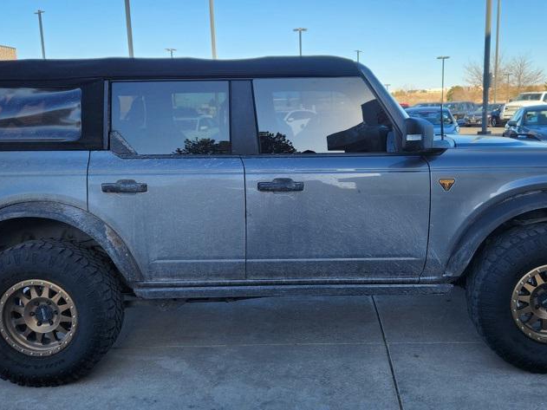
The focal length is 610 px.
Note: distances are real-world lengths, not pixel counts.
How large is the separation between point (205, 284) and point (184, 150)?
0.81m

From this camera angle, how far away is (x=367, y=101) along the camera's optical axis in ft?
11.9

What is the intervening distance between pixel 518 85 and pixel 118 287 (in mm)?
62683

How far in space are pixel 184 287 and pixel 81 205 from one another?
76cm

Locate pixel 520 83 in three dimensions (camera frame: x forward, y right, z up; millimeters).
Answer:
(59602, 24637, 12101)

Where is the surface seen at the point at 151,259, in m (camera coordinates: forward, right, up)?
(3.61, -0.71, -0.32)

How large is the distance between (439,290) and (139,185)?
73.3 inches

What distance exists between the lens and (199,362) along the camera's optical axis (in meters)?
3.87

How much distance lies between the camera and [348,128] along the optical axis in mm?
3639

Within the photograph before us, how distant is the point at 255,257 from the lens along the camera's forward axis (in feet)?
11.7

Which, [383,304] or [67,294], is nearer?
[67,294]

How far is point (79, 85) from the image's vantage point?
367 centimetres

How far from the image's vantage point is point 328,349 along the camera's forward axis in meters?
3.99

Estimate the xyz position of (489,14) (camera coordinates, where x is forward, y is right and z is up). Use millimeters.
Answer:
(17783, 6407, 5660)

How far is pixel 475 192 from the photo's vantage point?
348 centimetres

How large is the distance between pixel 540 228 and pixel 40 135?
2999 millimetres

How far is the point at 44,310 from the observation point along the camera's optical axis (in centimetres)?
362

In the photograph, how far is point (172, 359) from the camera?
155 inches

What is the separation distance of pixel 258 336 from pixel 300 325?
0.36 meters

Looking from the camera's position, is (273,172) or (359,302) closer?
(273,172)

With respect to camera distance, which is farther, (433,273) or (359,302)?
(359,302)
